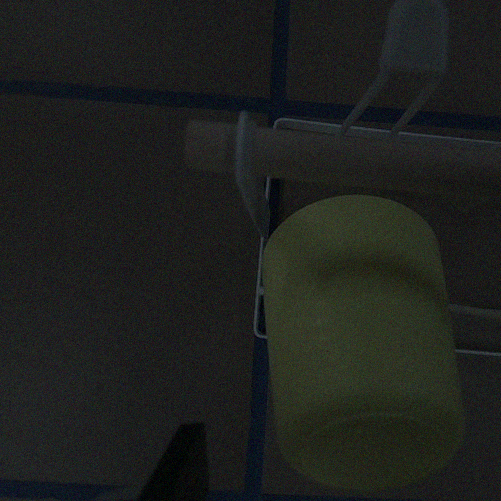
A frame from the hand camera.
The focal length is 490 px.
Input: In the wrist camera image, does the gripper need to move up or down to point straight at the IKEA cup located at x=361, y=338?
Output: up
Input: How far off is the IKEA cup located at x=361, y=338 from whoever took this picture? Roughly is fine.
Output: about 0.15 meters
